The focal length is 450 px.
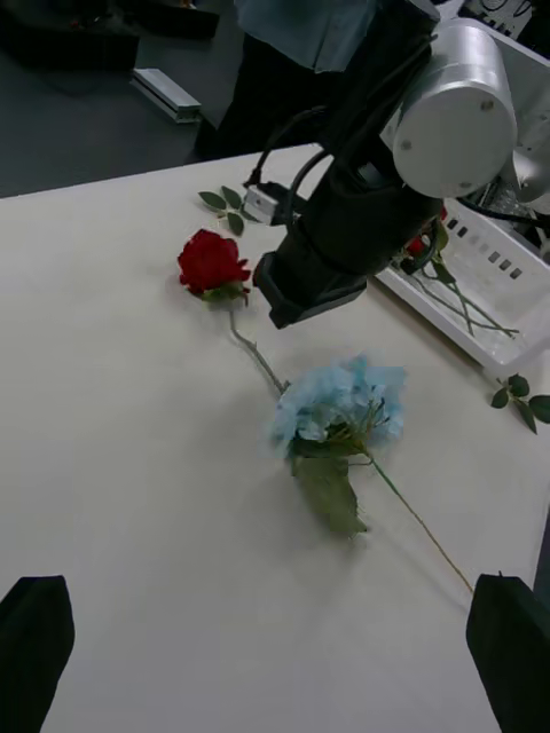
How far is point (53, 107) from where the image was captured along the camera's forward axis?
6.677ft

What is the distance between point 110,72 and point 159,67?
459 mm

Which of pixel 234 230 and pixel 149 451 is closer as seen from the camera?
pixel 149 451

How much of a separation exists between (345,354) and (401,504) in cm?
20.4

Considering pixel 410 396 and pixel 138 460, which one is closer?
pixel 138 460

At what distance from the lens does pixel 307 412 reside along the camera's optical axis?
1.434 feet

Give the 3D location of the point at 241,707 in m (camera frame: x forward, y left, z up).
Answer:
(0.309, 0.022, -0.237)

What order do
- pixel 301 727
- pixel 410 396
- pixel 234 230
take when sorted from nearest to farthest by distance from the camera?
pixel 301 727, pixel 410 396, pixel 234 230

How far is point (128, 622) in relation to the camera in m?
0.313

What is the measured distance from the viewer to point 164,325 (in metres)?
0.496

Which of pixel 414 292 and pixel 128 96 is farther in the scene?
pixel 128 96

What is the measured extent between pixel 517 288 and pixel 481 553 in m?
0.552

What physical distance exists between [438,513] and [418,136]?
389 mm

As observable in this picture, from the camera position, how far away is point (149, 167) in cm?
205.8

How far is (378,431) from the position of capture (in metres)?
0.498

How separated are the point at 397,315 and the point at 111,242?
0.427m

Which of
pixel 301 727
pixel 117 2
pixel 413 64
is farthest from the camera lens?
pixel 117 2

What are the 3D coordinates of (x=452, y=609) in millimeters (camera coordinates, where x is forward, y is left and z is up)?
(422, -170, -231)

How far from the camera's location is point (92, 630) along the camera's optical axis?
30.2cm

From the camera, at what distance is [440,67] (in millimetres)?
245

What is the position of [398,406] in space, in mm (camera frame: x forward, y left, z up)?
(497, -139, -43)

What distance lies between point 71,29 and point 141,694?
2823 millimetres

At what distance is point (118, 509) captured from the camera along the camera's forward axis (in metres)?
0.357
